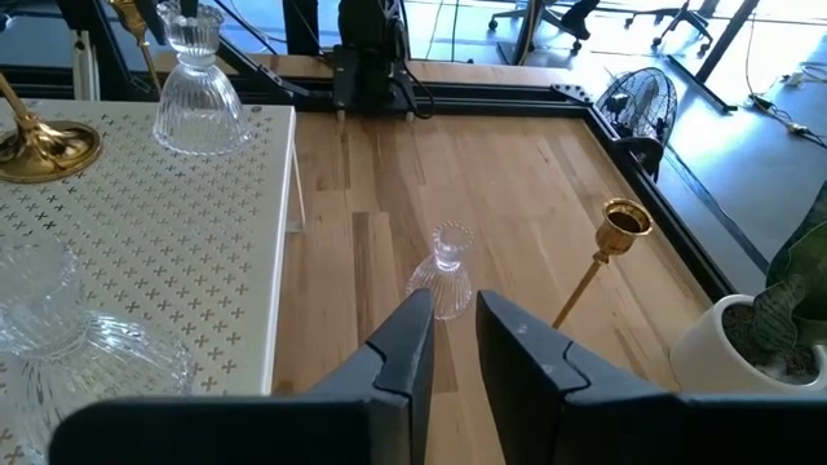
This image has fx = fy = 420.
**How far forward until the jaws are level with the gold holder at pixel <627, 218>?**
170 mm.

**By how much, and which way, is the gold holder at pixel <627, 218> off to the side of the gripper?**
Right by 127 mm.

